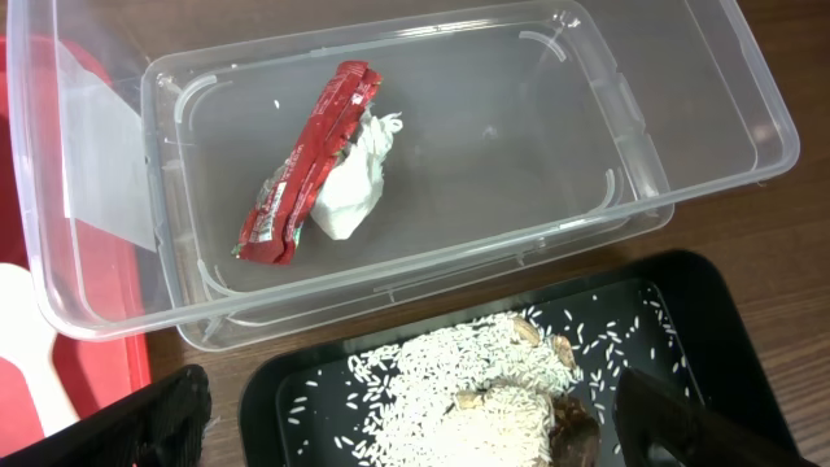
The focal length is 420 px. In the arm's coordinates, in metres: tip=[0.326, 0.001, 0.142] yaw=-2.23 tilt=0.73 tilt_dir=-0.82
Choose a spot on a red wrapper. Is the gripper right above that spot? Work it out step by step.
Red wrapper: at (269, 234)
Where the gripper would land: (372, 369)
Error right in the image ~ -0.056 m
Error up in the image ~ 0.064 m
Image right, in the arm's axes = (cos(yaw), sin(yaw)) = (cos(-2.23), sin(-2.23)) = (-0.612, -0.790)
Image up, in the arm's axes = (-sin(yaw), cos(yaw)) = (0.790, -0.612)
Move = error right * image right + error up * image up = -0.056 * (-0.612, -0.790) + 0.064 * (0.790, -0.612) = (0.085, 0.005) m
Goal = tip + move = (0.326, 0.001) + (0.085, 0.005) = (0.411, 0.006) m
Length of the move = sqrt(0.085**2 + 0.005**2) = 0.085 m
Lined up (within 0.02 m)? 0.085 >= 0.02, so no
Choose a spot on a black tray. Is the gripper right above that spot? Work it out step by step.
Black tray: at (669, 287)
Where the gripper would land: (372, 369)
Error right in the image ~ 0.183 m
Error up in the image ~ 0.051 m
Image right, in the arm's axes = (cos(yaw), sin(yaw)) = (cos(-2.23), sin(-2.23)) = (-0.612, -0.790)
Image up, in the arm's axes = (-sin(yaw), cos(yaw)) = (0.790, -0.612)
Move = error right * image right + error up * image up = 0.183 * (-0.612, -0.790) + 0.051 * (0.790, -0.612) = (-0.072, -0.176) m
Goal = tip + move = (0.326, 0.001) + (-0.072, -0.176) = (0.254, -0.175) m
Length of the move = sqrt((-0.072)**2 + (-0.176)**2) = 0.190 m
Lined up (within 0.02 m)? 0.190 >= 0.02, so no
